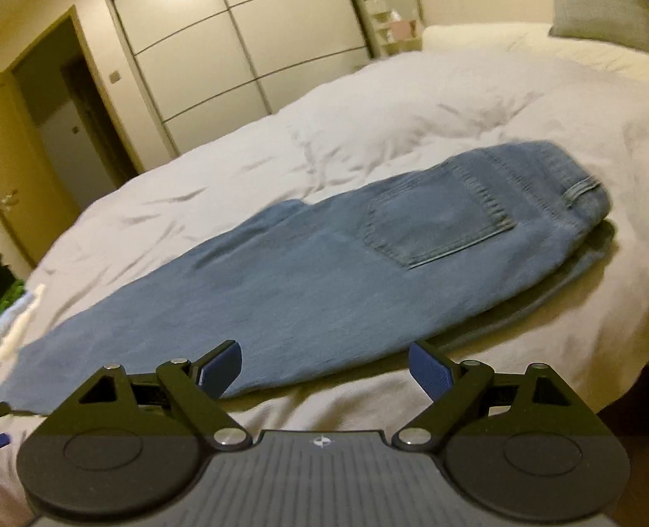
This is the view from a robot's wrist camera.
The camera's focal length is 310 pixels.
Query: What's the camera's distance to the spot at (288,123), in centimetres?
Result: about 94.1 cm
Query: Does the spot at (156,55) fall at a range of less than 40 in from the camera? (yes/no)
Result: no
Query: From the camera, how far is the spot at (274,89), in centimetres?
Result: about 210.8 cm
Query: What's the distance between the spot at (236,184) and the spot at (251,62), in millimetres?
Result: about 1895 mm
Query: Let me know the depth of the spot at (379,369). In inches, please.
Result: about 7.9 in
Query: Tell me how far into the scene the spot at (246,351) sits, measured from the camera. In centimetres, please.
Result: about 24.0 cm
